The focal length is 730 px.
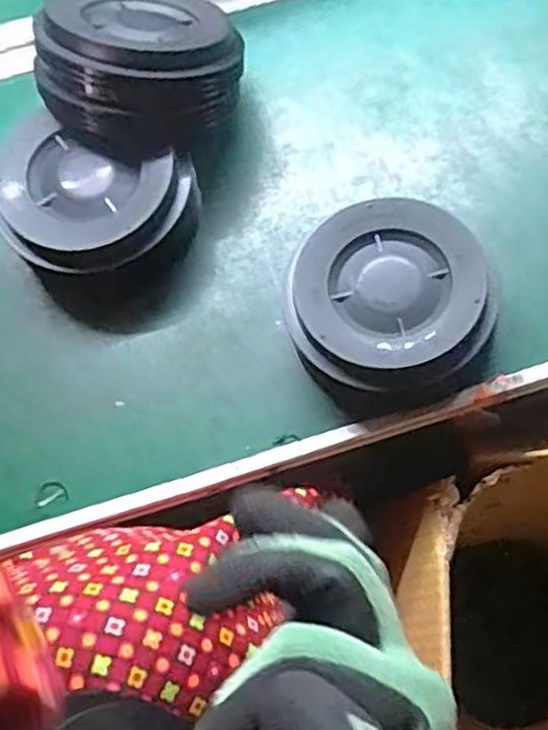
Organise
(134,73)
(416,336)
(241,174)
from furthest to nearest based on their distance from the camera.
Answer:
(241,174) → (134,73) → (416,336)

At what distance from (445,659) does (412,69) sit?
1.279 ft

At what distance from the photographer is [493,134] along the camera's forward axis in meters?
0.49

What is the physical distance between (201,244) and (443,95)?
194 mm

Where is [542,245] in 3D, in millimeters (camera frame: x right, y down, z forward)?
(174, -75, 460)

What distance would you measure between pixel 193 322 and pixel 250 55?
0.20 meters

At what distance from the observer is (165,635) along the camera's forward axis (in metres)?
0.31

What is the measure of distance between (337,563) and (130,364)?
0.874 feet

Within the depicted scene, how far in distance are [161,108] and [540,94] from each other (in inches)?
9.83

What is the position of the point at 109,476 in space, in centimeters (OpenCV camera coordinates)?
(-9.6, 6.9, 45.0)

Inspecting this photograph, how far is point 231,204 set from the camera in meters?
0.51

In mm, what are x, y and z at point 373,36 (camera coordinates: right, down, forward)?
(73, -225, 531)

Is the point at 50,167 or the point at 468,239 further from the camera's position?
the point at 50,167

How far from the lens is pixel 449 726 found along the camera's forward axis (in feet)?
0.68

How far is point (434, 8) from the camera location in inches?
20.92

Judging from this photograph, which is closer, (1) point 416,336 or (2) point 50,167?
(1) point 416,336

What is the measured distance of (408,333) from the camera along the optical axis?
405 mm

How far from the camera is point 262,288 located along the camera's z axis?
0.48 m

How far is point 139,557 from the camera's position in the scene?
1.120 ft

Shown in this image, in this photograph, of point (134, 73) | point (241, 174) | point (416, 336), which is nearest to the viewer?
point (416, 336)

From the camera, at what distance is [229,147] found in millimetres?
525

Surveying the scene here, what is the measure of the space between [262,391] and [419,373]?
0.337 ft
